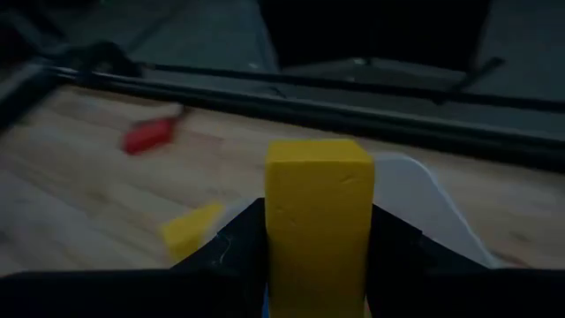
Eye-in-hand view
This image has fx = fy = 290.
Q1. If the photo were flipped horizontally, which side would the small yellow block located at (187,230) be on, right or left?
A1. right

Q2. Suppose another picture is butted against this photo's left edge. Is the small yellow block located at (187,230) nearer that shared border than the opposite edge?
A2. yes

